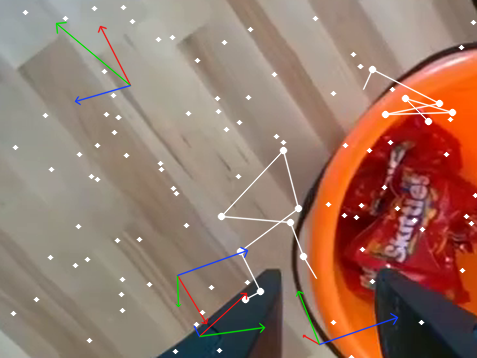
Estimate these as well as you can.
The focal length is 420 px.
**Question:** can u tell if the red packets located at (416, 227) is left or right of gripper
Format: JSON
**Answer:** {"estimate": "right"}

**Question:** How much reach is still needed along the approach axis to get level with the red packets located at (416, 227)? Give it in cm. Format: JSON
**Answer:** {"estimate_cm": 13.5}

